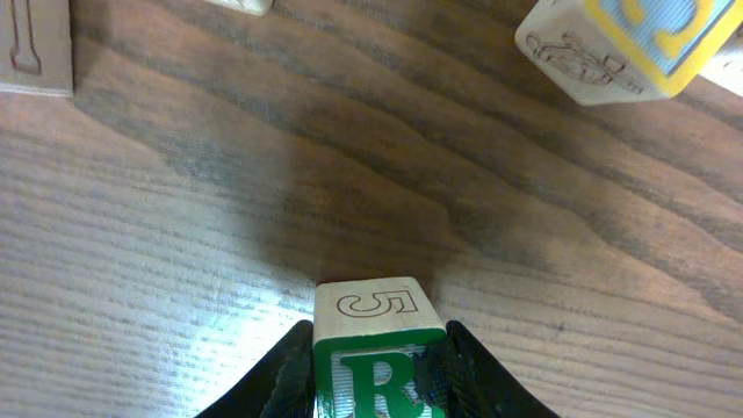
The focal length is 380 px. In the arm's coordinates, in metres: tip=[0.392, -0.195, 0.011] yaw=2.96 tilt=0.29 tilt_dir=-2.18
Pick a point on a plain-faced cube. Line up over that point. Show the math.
Plain-faced cube: pixel (34, 47)
Going straight down, the gripper lands at: (370, 342)
Offset right in the picture ≈ -0.072 m
Offset up in the picture ≈ 0.069 m
Picture right, in the arm's axes = (cos(yaw), sin(yaw)) = (cos(2.96), sin(2.96)) = (-0.984, 0.181)
Picture up, in the arm's axes = (-sin(yaw), cos(yaw)) = (-0.181, -0.984)
Move = offset right × picture right + offset up × picture up = -0.072 × (-0.984, 0.181) + 0.069 × (-0.181, -0.984) = (0.058, -0.081) m
Target = tip + move = (0.392, -0.195) + (0.058, -0.081) = (0.450, -0.276) m
Distance to move = √(0.058² + (-0.081)²) = 0.100 m
Lined up before moving (within 0.02 m)? 0.100 ≥ 0.02, so no
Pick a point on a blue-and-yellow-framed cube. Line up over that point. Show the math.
Blue-and-yellow-framed cube: pixel (628, 42)
Going straight down, the gripper lands at: (370, 342)
Offset right in the picture ≈ 0.049 m
Offset up in the picture ≈ 0.070 m
Picture right, in the arm's axes = (cos(yaw), sin(yaw)) = (cos(2.96), sin(2.96)) = (-0.984, 0.181)
Picture up, in the arm's axes = (-sin(yaw), cos(yaw)) = (-0.181, -0.984)
Move = offset right × picture right + offset up × picture up = 0.049 × (-0.984, 0.181) + 0.070 × (-0.181, -0.984) = (-0.061, -0.060) m
Target = tip + move = (0.392, -0.195) + (-0.061, -0.060) = (0.331, -0.255) m
Distance to move = √((-0.061)² + (-0.060)²) = 0.086 m
Lined up before moving (within 0.02 m)? 0.086 ≥ 0.02, so no
